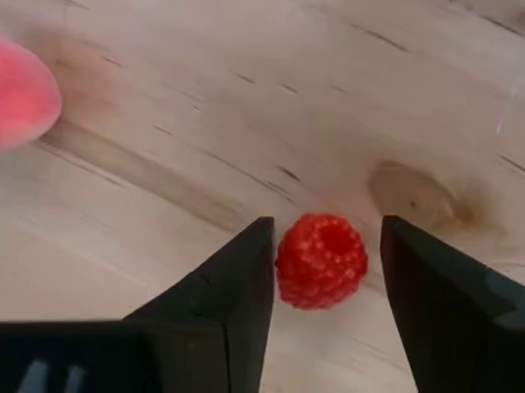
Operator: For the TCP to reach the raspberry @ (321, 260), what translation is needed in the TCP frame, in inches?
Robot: 0.2 inches left, 0.1 inches down and 0.3 inches back in the hand's frame.
